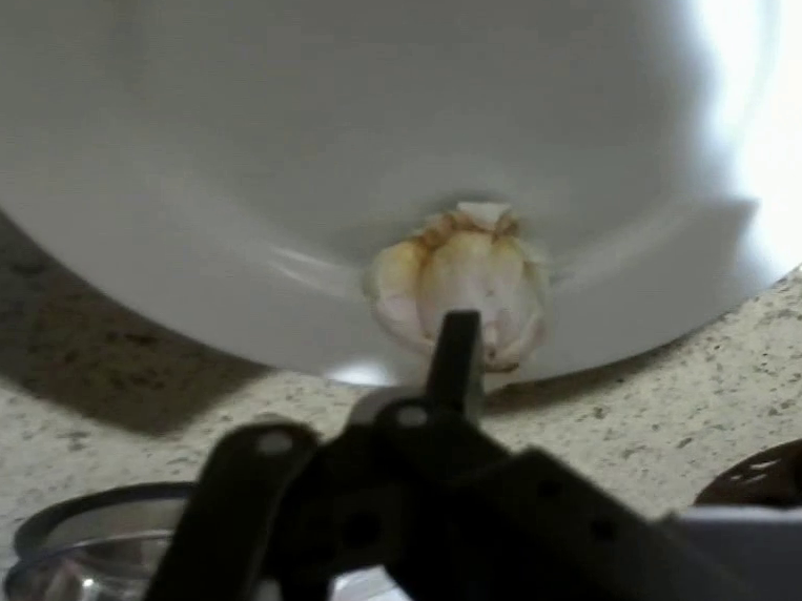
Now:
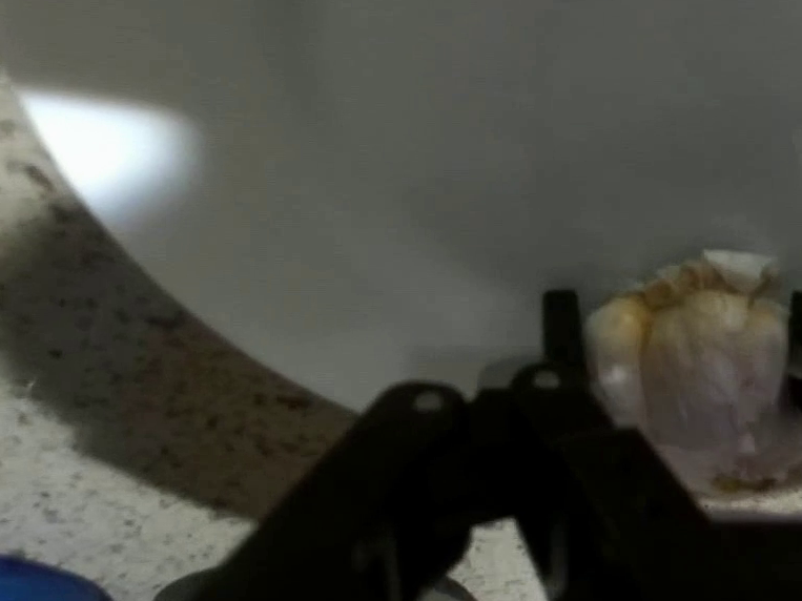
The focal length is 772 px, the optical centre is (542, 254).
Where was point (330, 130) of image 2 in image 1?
[161, 119]
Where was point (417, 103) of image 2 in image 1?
[227, 101]
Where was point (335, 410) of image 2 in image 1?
[181, 344]
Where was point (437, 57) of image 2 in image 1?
[240, 70]
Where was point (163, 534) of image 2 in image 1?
[25, 466]
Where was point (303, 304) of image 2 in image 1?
[143, 249]
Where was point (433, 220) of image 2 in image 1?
[246, 187]
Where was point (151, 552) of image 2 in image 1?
[13, 484]
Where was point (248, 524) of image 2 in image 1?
[103, 455]
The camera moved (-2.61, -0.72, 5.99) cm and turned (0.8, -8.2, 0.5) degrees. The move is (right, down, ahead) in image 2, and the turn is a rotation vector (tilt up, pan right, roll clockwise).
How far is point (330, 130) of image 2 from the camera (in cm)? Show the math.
In image 1: (161, 119)
Lens distortion: small
Without the rotation = (161, 119) rotated by (-0.8, 8.2, -0.5) degrees = (290, 140)
Disparity in x = 290 − 330 = -40 px
Pixels from centre = 290 − 542 = -252 px
Depth = (focal length × move right − pixels from centre × move ahead) / disparity = (772 × (-2.61) − (-252) × 5.99) / (-40) = (-2014.92 − (-1509.48)) / (-40) = -505.44 / (-40) = 12.6 cm
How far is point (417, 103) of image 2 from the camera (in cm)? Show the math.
In image 1: (227, 101)
Lens distortion: small
Without the rotation = (227, 101) rotated by (-0.8, 8.2, -0.5) degrees = (349, 121)
Disparity in x = 349 − 417 = -68 px
Pixels from centre = 349 − 542 = -193 px
Depth = (focal length × move right − pixels from centre × move ahead) / disparity = (772 × (-2.61) − (-193) × 5.99) / (-68) = (-2014.92 − (-1156.07)) / (-68) = -858.85 / (-68) = 12.6 cm
